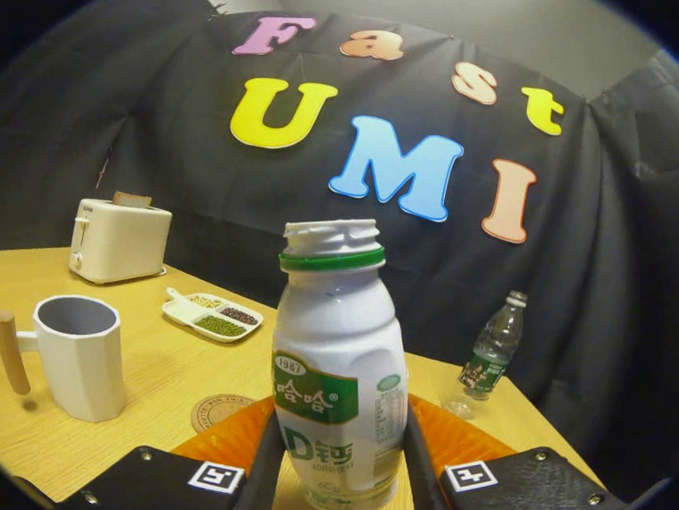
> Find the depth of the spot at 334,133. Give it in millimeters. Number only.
586
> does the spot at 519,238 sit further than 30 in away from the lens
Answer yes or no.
no
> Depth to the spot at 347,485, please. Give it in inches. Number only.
3.4
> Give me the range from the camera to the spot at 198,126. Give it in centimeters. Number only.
62.8
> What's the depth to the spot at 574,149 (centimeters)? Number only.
48.9
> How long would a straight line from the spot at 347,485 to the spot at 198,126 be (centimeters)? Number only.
82.2
